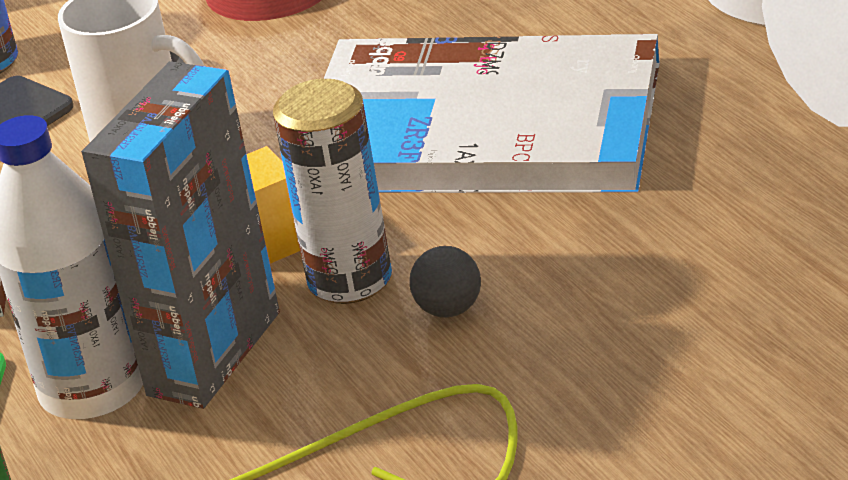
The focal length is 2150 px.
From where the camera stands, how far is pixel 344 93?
1252mm

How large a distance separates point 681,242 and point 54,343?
0.384 m

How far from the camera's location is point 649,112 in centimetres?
143.6

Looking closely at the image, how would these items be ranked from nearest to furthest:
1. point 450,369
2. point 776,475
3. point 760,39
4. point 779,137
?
1. point 776,475
2. point 450,369
3. point 779,137
4. point 760,39

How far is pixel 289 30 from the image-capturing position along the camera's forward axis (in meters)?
1.587

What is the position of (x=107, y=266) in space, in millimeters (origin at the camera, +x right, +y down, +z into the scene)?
(-179, 15, 1216)

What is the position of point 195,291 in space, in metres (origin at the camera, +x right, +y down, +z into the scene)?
(-0.129, 0.029, 1.216)

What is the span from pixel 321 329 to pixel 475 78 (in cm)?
24.9

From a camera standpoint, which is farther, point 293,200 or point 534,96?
point 534,96

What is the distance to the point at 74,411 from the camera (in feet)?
4.105

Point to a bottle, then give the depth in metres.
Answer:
(61,280), 1.196 metres

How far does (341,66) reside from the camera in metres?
1.490

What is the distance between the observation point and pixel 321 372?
1.261 metres

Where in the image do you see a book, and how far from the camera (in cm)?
(505,111), 141.7 cm

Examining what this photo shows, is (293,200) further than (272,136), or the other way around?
(272,136)

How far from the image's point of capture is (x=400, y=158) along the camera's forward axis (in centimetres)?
138.8

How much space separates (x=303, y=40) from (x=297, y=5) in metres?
0.042

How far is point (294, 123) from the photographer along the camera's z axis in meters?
1.236

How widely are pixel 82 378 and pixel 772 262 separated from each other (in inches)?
16.32
